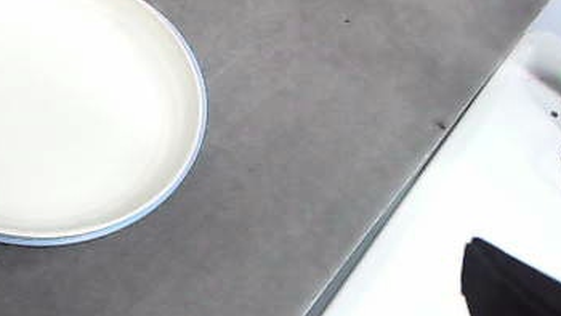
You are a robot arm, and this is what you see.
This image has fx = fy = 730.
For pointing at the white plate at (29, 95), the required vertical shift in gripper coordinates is down.
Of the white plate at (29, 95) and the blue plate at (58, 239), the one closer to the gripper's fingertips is the blue plate.
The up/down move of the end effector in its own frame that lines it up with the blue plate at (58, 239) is 155 mm down.
